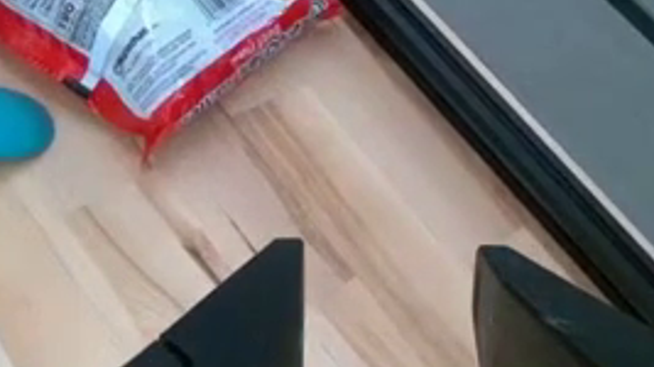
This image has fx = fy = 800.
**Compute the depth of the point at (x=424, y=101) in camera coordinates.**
402 millimetres.

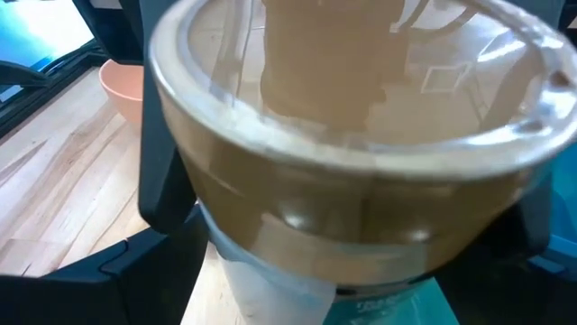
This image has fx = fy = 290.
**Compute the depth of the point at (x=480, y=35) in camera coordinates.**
64 millimetres.

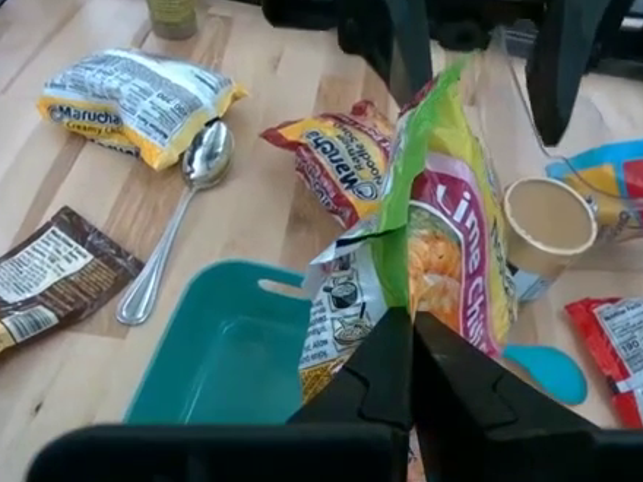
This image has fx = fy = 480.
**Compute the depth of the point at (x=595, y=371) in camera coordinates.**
335 millimetres.

